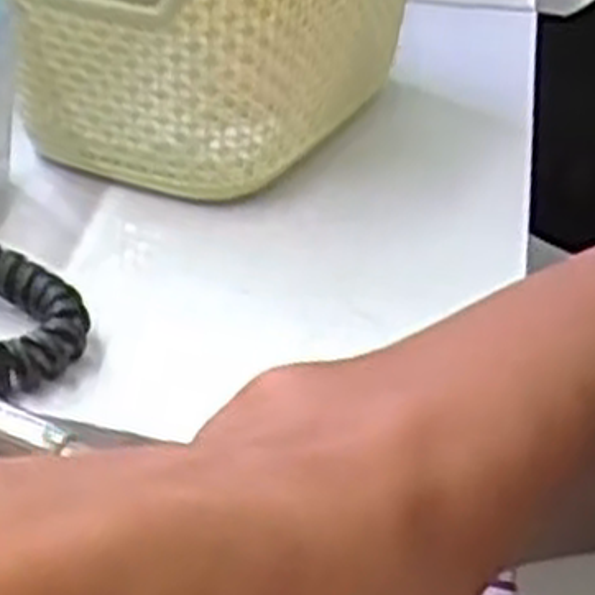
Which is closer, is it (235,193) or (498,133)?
(235,193)

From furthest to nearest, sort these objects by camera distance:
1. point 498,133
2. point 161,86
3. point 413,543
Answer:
point 498,133 > point 161,86 > point 413,543

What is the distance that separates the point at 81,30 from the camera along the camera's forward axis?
1.382 feet

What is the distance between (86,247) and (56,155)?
5.6 centimetres

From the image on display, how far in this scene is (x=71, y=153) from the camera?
17.91 inches

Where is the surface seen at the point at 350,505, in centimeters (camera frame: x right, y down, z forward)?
(0.7, 2.8, 17.5)

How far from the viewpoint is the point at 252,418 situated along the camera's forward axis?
0.206 meters

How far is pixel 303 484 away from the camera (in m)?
0.174

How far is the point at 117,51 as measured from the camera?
42.1 centimetres

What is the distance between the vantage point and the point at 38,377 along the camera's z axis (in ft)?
1.148

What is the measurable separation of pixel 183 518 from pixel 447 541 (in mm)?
51

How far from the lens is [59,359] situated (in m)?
0.350

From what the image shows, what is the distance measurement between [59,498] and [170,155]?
30.0cm

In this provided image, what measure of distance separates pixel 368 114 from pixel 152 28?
0.116 meters

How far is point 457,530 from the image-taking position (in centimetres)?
18.8

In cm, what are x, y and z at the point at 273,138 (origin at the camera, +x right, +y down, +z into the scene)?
(-0.8, -5.2, 43.8)

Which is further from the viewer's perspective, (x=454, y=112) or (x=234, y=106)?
(x=454, y=112)

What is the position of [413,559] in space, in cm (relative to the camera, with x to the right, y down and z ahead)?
(1.6, 3.6, 17.9)

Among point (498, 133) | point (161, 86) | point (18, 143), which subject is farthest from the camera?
point (498, 133)

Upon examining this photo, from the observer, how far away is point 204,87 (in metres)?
0.416

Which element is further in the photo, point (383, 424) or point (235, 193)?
point (235, 193)

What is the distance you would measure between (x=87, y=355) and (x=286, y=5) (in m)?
0.128
